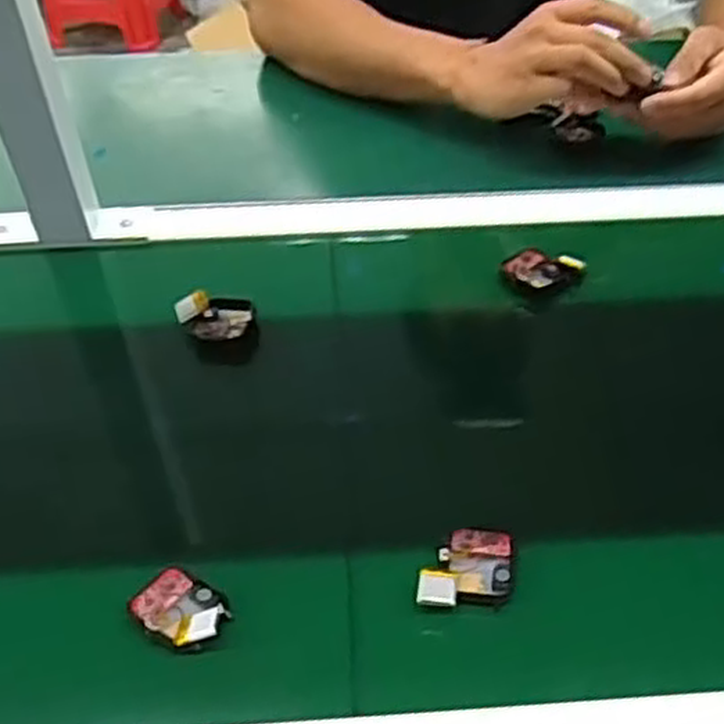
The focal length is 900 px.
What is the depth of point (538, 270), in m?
0.625
